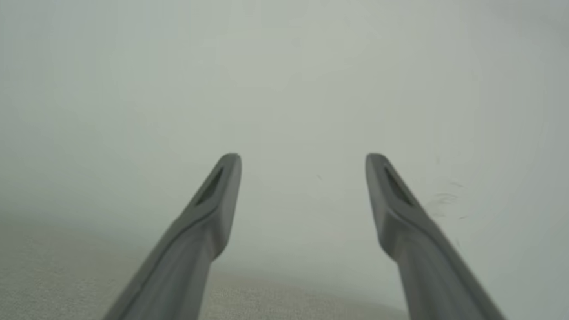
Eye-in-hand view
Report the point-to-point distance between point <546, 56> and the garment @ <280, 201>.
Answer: The camera can't see the garment from here.
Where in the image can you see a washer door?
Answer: I don't see any washer door in this image.
Judging from the image, how far is point <81, 183> from the pale wall @ <303, 45>?
Answer: approximately 47.3 centimeters
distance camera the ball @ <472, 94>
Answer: I can't see the ball here.
